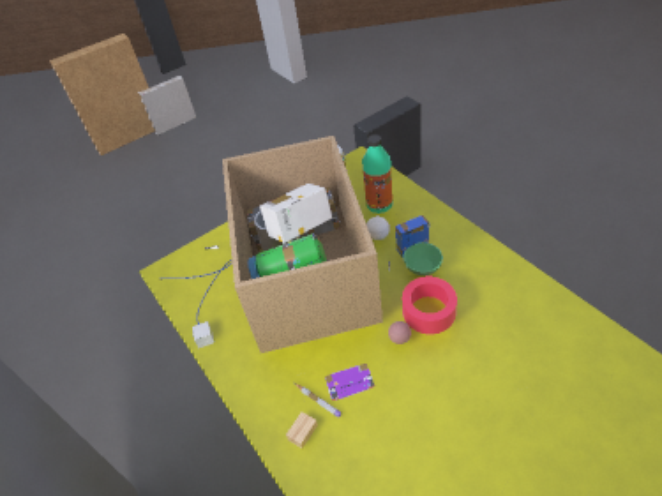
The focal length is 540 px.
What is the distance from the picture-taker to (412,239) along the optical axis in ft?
3.984

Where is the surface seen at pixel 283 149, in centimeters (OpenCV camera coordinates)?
(-10.9, -22.7, 121.6)

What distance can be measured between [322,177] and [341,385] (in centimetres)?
50.3

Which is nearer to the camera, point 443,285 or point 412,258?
point 443,285

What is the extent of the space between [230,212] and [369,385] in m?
0.438

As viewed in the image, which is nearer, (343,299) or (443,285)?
(343,299)

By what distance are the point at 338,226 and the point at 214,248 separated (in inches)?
12.17

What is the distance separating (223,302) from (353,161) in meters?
0.553

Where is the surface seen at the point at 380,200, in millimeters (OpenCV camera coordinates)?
(122, -119, 1320)

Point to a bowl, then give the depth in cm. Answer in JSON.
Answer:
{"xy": [422, 258], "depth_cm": 123.3}

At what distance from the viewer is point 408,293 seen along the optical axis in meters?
1.119

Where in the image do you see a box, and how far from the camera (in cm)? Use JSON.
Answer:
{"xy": [295, 212], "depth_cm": 108.5}

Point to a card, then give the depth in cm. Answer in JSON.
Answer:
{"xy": [350, 382], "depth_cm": 105.6}

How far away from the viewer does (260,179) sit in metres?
1.266

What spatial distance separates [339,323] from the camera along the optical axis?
43.62 inches

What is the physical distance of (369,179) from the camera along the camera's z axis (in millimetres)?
1276

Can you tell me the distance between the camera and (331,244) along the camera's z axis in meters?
1.298

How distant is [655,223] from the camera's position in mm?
2297

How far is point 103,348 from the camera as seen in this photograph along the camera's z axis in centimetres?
221.5

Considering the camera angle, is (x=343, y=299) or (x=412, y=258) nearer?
(x=343, y=299)
